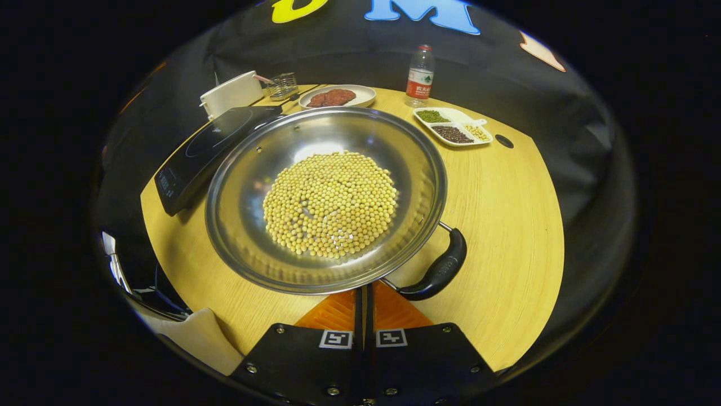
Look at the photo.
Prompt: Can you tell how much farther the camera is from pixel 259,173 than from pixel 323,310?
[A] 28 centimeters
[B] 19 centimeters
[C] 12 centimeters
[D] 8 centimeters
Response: C

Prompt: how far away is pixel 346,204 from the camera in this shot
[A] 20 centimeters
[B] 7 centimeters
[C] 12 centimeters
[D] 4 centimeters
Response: A

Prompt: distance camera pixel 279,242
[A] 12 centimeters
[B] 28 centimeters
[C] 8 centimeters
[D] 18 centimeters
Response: D

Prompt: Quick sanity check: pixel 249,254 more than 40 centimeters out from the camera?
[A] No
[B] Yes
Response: A

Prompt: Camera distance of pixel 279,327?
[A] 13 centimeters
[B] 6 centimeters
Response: B

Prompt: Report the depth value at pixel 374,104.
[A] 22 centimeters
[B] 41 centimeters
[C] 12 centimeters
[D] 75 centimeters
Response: B

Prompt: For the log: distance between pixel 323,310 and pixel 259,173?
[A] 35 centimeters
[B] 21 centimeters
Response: B

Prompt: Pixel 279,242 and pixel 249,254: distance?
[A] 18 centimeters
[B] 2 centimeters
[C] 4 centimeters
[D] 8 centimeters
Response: C

